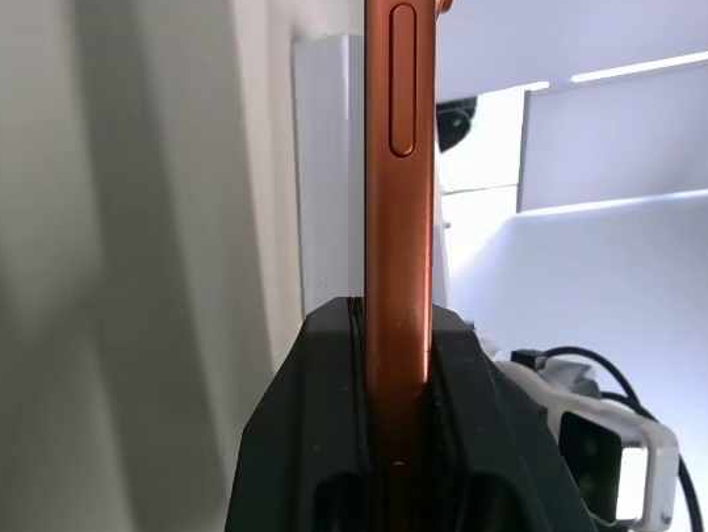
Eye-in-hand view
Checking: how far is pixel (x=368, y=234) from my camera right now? Approx. 7.1 cm.
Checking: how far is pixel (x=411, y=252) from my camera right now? Approx. 7.0 cm.
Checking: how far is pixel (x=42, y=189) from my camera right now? Approx. 8.4 cm.
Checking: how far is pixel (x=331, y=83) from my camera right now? Approx. 21.6 cm.
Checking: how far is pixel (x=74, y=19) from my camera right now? Approx. 9.5 cm.
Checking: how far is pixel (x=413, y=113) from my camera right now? Approx. 7.0 cm.
